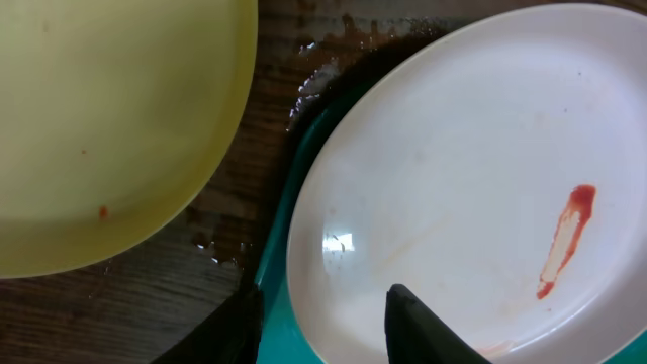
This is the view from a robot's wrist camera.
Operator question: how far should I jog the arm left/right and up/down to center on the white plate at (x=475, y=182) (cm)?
Right 6.5 cm; up 1.1 cm
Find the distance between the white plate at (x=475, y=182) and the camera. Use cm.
Roughly 14.0 cm
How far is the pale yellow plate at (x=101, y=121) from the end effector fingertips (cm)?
Roughly 10.7 cm
